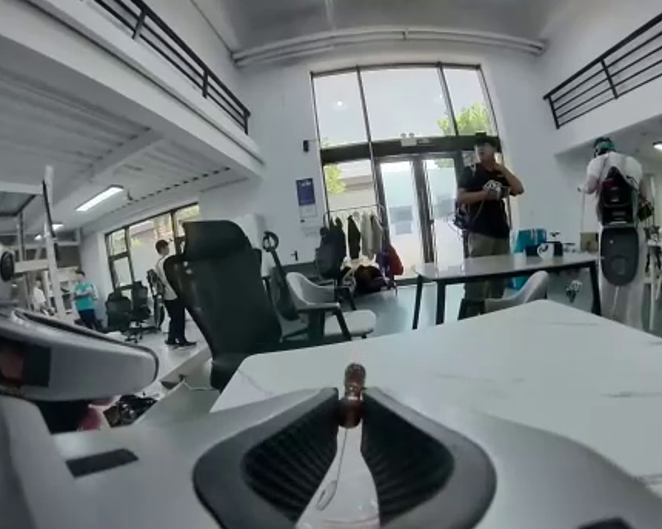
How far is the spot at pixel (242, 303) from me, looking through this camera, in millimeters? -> 1041 millimeters
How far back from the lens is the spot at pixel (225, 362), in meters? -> 0.693 meters
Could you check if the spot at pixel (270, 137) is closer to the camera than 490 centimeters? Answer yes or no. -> Yes
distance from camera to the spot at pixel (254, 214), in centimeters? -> 377.7 centimeters
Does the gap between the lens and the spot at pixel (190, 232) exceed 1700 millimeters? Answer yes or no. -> No
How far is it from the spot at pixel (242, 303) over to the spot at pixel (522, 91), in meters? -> 5.821 meters
